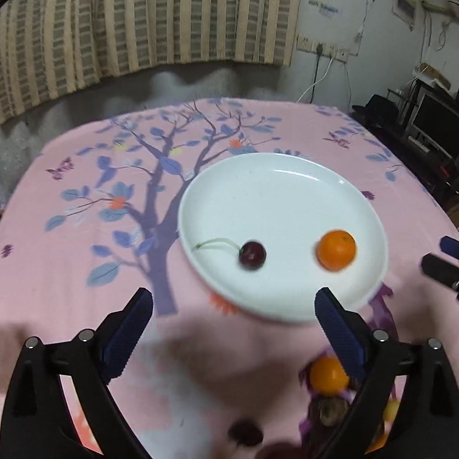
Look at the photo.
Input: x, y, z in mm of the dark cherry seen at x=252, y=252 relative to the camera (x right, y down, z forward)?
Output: (19, 19, 209)
